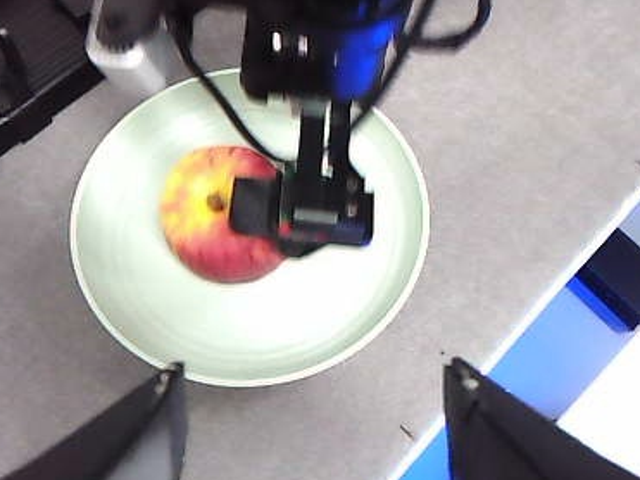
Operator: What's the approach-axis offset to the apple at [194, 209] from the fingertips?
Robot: Around 0.264 m to go.
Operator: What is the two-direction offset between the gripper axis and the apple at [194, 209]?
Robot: You'd move 0.062 m left and 0.056 m down.
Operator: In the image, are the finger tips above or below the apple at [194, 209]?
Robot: The finger tips appear below the apple at [194, 209] in the image.
